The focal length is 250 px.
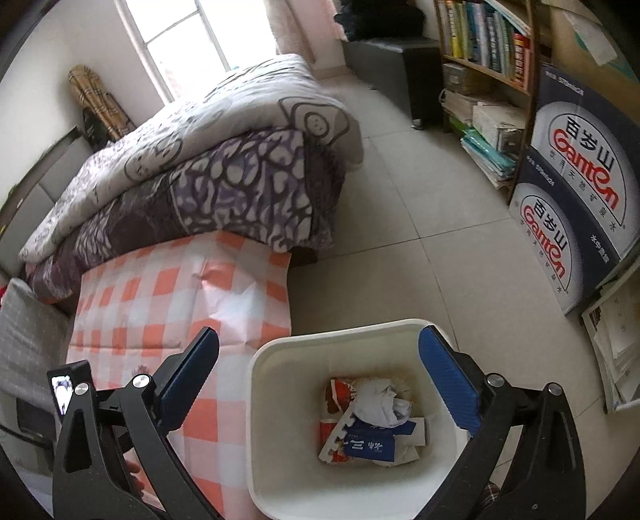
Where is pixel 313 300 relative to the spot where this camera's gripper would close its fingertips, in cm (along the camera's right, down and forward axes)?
(-1.8, 5.4, 45.5)

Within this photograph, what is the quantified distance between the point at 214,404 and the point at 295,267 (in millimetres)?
448

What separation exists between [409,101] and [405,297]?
0.789 m

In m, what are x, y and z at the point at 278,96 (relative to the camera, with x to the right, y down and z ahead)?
(-0.083, -0.324, 0.399)

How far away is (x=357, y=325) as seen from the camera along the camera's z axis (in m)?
0.521

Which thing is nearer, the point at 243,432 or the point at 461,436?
the point at 461,436

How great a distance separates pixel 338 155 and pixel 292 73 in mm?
408

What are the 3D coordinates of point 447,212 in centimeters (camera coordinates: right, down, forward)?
(36.4, -14.2, 63.0)

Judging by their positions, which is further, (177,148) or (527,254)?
(527,254)

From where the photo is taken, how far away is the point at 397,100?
0.934 meters

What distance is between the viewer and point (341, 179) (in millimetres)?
469

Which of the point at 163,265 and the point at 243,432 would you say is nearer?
the point at 243,432

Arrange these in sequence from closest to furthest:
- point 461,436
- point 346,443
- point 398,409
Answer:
point 461,436
point 398,409
point 346,443

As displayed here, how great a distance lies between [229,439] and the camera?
21.1 cm

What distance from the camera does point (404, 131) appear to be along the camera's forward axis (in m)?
0.926

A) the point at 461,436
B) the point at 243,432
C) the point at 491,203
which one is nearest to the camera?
the point at 461,436

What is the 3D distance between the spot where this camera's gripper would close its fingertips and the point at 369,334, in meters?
0.137

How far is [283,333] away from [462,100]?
89.6 cm

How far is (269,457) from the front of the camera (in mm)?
218

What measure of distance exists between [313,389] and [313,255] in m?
0.343

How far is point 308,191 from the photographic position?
0.420m

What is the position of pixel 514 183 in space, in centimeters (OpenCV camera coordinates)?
(53.9, -21.9, 50.1)

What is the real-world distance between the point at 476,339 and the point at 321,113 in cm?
55.8

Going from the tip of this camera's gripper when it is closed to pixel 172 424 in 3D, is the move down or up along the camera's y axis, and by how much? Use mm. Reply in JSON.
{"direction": "down", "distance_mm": 18}

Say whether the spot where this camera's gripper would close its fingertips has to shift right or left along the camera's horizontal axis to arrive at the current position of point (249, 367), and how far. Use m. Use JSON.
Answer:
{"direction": "left", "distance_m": 0.082}

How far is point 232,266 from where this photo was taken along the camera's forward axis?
38.5 cm

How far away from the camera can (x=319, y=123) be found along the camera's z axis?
41.7cm
